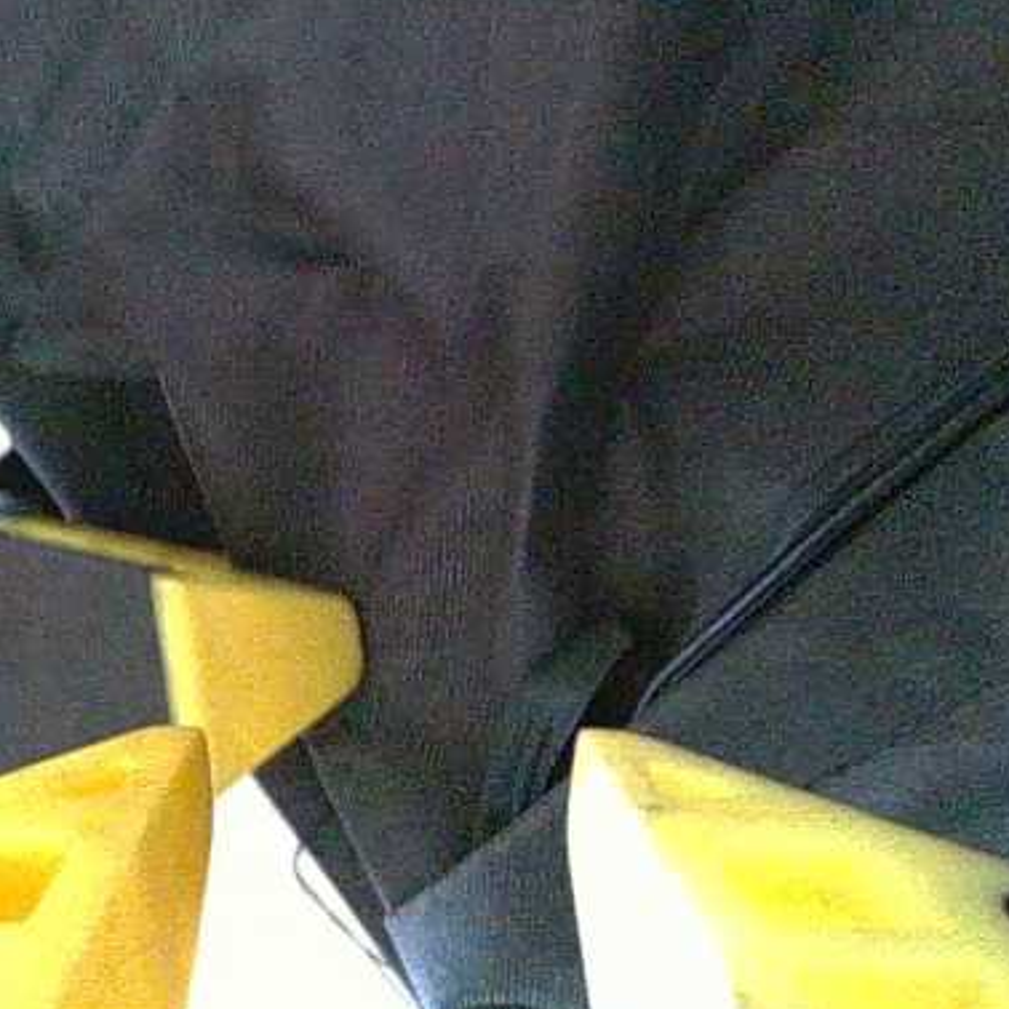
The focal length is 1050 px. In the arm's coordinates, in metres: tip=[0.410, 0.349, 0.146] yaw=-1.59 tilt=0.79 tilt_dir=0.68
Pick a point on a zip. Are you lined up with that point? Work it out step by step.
Zip: at (970, 404)
Spot straight below the gripper: (638, 686)
Offset right in the image ≈ 0.043 m
Offset up in the image ≈ 0.038 m
Image right, in the arm's axes = (cos(yaw), sin(yaw)) = (cos(-1.59), sin(-1.59)) = (-0.019, -1.000)
Image up, in the arm's axes = (-sin(yaw), cos(yaw)) = (1.000, -0.019)
Move = offset right × image right + offset up × image up = 0.043 × (-0.019, -1.000) + 0.038 × (1.000, -0.019) = (0.037, -0.044) m
Target = tip + move = (0.410, 0.349) + (0.037, -0.044) = (0.447, 0.305) m
Distance to move = √(0.037² + (-0.044)²) = 0.057 m
Lined up (within 0.02 m)? 0.057 ≥ 0.02, so no
